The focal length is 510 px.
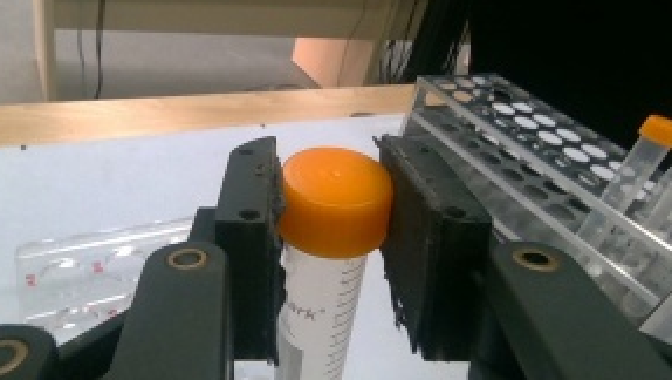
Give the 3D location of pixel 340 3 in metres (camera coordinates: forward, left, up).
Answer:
(1.706, -0.013, 0.628)

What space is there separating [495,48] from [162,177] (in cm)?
134.9

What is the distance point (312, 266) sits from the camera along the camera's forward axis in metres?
0.09

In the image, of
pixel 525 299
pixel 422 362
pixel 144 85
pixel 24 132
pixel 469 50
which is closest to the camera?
pixel 525 299

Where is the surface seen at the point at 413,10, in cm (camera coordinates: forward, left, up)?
(183.2, -27.0, 63.8)

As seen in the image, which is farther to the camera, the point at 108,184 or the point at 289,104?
the point at 289,104

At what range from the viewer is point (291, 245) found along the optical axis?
94 mm

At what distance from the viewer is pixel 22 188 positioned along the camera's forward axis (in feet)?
1.02

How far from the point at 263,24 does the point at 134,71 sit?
0.67 m

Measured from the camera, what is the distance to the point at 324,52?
2.15 meters

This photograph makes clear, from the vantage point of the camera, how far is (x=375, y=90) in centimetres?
64.4

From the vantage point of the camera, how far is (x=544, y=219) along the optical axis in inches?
14.62

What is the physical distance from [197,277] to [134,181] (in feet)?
1.01

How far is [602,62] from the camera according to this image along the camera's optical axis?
4.008ft

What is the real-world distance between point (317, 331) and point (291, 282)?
0.01 m

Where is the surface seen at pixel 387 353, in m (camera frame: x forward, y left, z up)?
(0.288, -0.027, -0.089)

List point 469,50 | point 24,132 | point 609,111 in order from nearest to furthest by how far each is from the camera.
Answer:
point 24,132 < point 609,111 < point 469,50

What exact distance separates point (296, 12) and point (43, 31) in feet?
2.56

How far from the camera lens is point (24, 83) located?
1710mm

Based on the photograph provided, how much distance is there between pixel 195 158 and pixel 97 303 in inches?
8.83

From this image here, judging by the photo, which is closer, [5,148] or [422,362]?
[422,362]

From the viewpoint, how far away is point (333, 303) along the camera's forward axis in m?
0.10
